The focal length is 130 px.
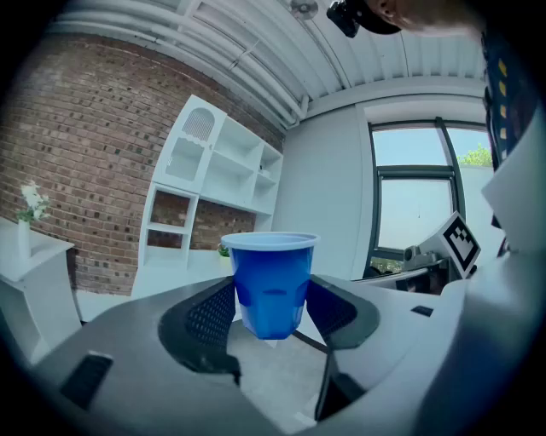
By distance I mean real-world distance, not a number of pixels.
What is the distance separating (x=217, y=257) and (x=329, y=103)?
2217 mm

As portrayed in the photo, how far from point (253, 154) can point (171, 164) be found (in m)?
0.730

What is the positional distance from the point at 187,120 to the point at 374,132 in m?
1.948

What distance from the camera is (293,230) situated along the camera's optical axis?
4.585 feet

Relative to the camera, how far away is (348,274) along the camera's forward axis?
0.969 m

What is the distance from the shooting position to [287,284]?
0.073 metres

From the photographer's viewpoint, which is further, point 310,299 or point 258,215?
point 258,215

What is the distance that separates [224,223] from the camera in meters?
1.223

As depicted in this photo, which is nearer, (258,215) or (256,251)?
(256,251)

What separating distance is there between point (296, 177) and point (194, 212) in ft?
3.863

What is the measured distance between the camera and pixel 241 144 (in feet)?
3.796

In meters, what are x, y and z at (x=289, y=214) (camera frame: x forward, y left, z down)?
(1.467, -0.186, -0.018)

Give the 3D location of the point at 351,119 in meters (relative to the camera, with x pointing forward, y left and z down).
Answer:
(1.164, -0.909, -1.131)

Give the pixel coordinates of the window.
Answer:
(413,203)

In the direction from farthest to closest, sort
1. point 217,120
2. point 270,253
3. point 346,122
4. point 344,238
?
point 346,122 > point 344,238 > point 217,120 > point 270,253

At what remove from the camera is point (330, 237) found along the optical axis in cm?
113.6

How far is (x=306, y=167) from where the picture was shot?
4.730 feet

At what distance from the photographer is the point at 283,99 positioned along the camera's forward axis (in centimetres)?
110.1
